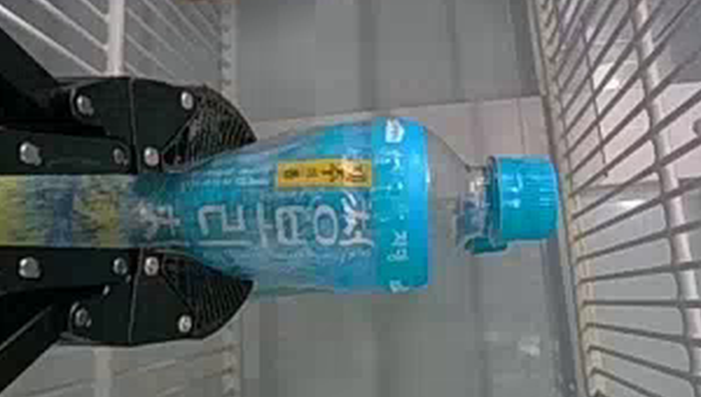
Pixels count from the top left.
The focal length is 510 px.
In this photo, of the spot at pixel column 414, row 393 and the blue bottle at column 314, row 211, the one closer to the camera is the blue bottle at column 314, row 211.
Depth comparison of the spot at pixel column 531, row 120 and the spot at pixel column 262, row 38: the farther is the spot at pixel column 262, row 38.
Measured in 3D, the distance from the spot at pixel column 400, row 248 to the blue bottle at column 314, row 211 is 3.0 centimeters.
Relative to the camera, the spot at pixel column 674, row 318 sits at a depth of 39.5 centimeters.
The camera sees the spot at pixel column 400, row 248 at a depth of 16.2 centimeters.
